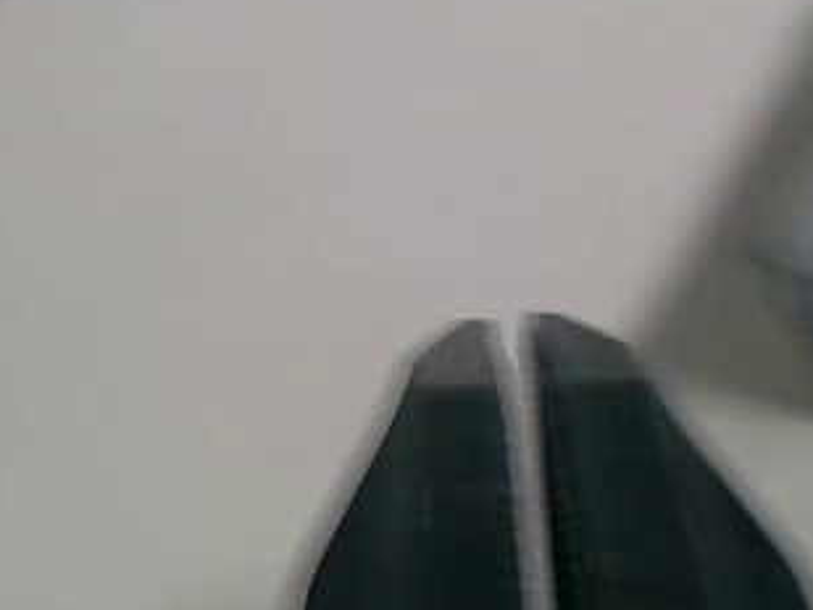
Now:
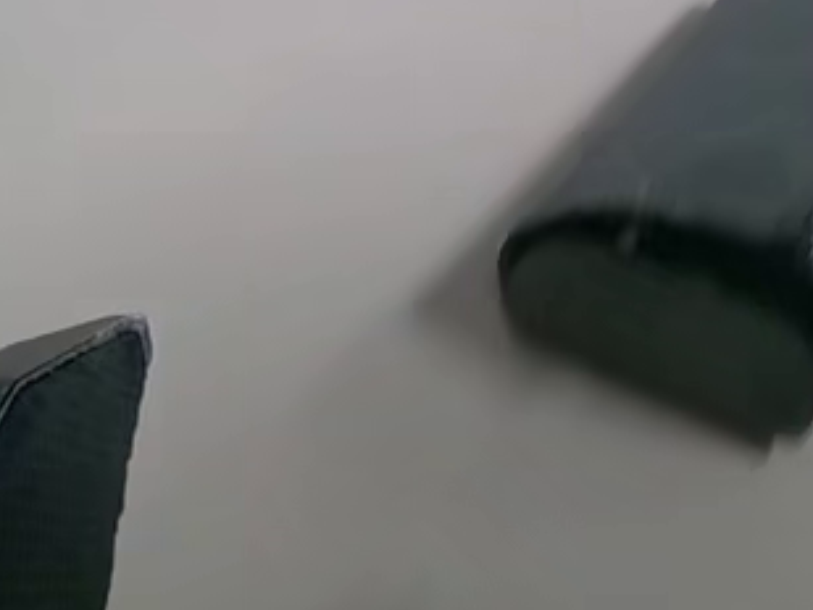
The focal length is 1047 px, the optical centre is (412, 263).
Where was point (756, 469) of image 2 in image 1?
out of view
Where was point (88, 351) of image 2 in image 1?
on the gripper
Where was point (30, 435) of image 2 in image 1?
on the gripper
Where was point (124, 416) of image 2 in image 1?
on the gripper
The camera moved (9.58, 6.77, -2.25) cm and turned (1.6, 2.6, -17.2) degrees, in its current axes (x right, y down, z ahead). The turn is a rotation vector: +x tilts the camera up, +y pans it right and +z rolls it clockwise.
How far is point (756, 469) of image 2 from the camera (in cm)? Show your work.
Same point in image 1: out of view, so can't triangulate
Depth ≈ 17.9 cm
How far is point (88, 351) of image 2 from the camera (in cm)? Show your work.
Same point in image 1: it moves with the camera, so can't triangulate
Depth ≈ 8.6 cm
